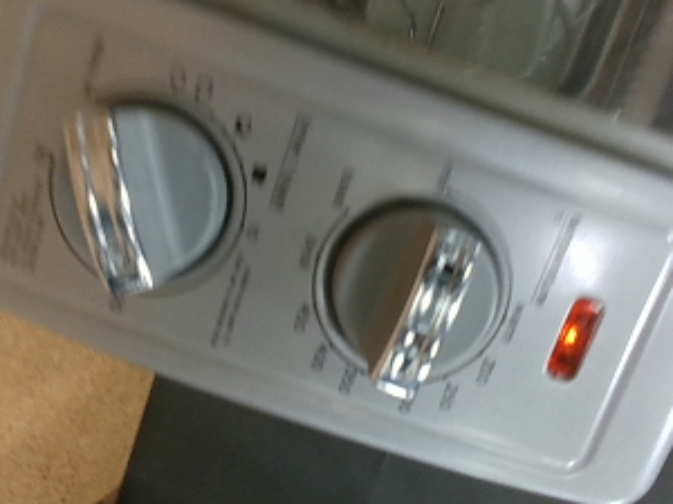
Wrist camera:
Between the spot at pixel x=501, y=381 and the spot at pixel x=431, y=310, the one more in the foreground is the spot at pixel x=431, y=310.
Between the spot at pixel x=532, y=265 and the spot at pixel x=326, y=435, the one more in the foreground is the spot at pixel x=532, y=265.
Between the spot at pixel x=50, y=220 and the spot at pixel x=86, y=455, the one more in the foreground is the spot at pixel x=50, y=220.
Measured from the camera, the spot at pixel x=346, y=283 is 14.4 cm away.
